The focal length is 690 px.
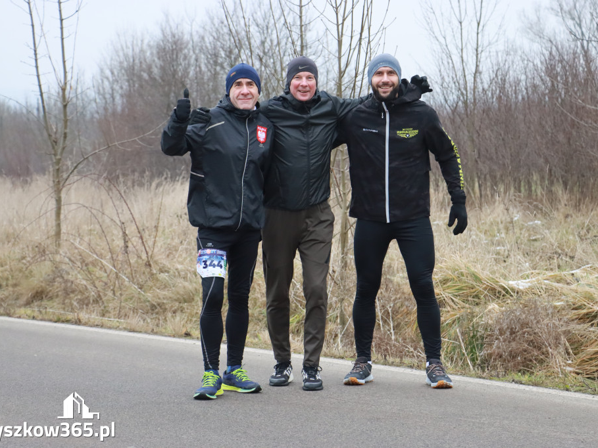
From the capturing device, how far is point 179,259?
1026 centimetres

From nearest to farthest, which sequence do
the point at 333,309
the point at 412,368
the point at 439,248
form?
the point at 412,368 → the point at 333,309 → the point at 439,248

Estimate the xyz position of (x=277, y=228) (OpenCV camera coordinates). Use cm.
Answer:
(-15, 4, 503)

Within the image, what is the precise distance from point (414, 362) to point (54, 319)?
4619mm

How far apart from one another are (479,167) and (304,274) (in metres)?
10.3

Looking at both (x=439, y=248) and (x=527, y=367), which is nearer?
(x=527, y=367)

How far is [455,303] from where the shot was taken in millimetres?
7547

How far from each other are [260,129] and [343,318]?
316 cm

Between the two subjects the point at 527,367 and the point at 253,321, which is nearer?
the point at 527,367

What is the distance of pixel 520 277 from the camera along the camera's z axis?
7842mm

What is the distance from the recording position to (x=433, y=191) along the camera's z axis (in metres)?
13.9

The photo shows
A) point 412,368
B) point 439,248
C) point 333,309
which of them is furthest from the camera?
point 439,248

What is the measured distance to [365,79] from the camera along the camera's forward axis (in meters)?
7.14

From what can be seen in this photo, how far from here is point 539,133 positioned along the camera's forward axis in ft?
45.5

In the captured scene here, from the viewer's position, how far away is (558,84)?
14039 mm

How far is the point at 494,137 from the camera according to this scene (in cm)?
1471

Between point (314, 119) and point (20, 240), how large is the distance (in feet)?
27.7

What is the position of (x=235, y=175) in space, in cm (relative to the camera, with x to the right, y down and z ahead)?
(-43, -33, 467)

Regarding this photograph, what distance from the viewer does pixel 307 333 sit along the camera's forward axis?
5121 millimetres

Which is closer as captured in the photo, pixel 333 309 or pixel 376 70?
pixel 376 70

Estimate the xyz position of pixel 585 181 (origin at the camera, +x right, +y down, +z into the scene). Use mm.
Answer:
(5261, -780, 12657)

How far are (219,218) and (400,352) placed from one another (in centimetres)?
265

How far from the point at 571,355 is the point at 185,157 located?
21916mm
